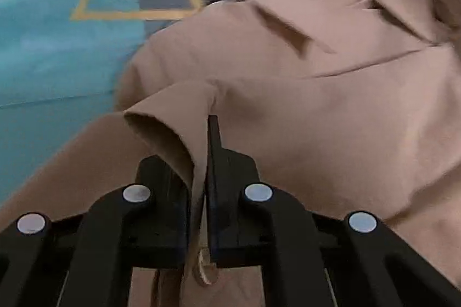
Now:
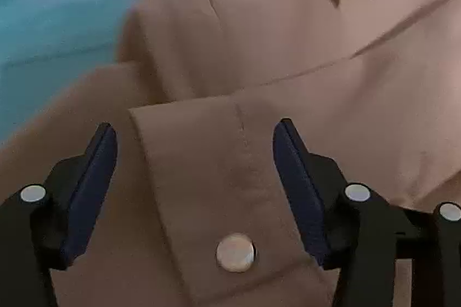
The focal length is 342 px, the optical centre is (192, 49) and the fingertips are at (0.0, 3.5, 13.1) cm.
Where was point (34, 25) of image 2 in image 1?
[37, 69]
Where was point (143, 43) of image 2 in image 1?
[141, 92]
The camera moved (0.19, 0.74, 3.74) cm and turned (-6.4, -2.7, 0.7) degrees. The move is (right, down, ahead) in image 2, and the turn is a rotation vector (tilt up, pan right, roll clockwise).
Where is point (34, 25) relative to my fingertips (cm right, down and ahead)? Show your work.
In image 1: (37, 69)
Lens distortion: large, but it has little effect on this depth
Without the rotation = (37, 69) rotated by (6.4, 2.7, -0.7) degrees = (56, 32)
Disparity in x = 56 - 34 = 22 px
Pixels from centre = 56 - 192 = -136 px
Depth = (focal length * move right - pixels from centre * move ahead) / disparity = (342 * 0.19 - (-136) * 3.74) / 22 = (64.98 - (-508.64)) / 22 = 573.62 / 22 = 26.1 cm
Right of the camera: about -13.0 cm
Down from the camera: about -2.0 cm
Offset = (right, down, depth) - fingertips = (-13.0, -2.0, 26.1) - (0.0, 3.5, 13.1) = (-13.0, -5.5, 13.0) cm
Between the fingers? no
